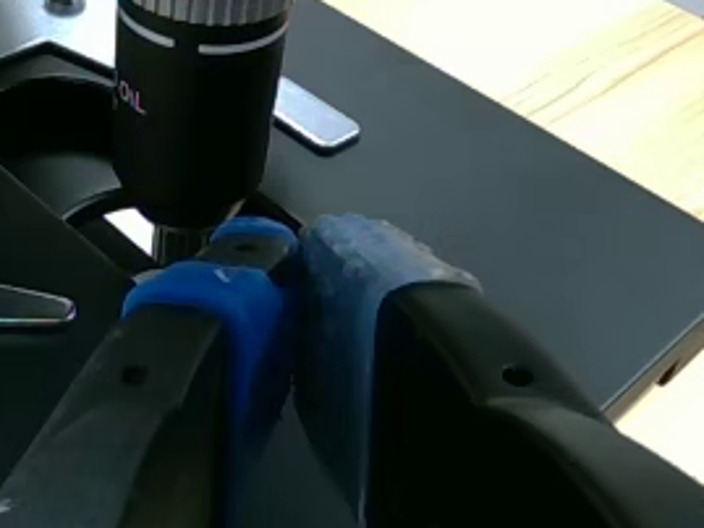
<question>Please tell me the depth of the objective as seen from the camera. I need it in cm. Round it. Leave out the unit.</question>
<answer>13</answer>
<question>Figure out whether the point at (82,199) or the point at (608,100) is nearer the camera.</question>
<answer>point at (82,199)</answer>
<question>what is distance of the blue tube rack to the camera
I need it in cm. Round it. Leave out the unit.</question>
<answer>Not found</answer>
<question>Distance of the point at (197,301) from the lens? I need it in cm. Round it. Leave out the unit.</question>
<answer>11</answer>
